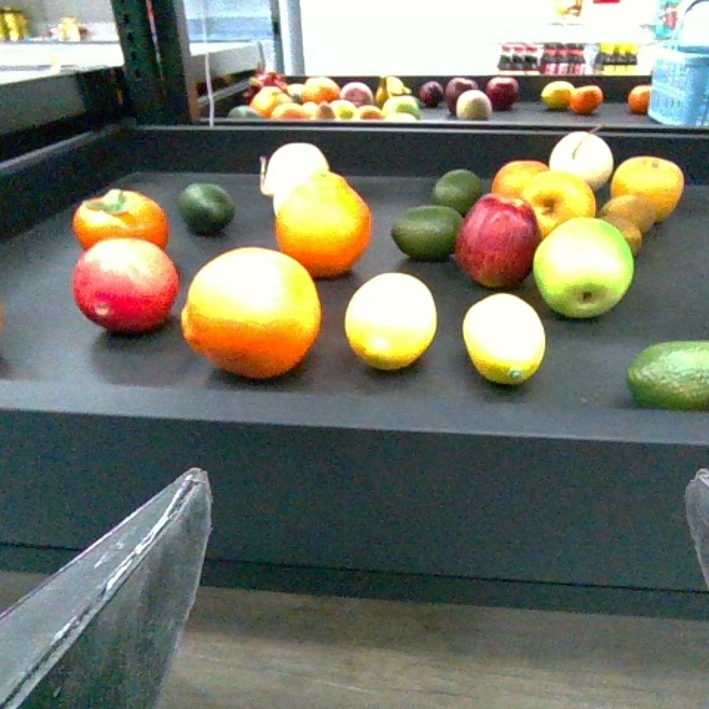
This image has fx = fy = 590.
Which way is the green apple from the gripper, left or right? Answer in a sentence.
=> Relative to the end effector, the green apple falls on the right.
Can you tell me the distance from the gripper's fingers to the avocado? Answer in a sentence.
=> Distance from the claw tips to the avocado is estimated at 0.32 meters.
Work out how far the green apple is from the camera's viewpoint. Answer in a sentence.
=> The z-distance from the camera to the green apple is 0.49 meters.
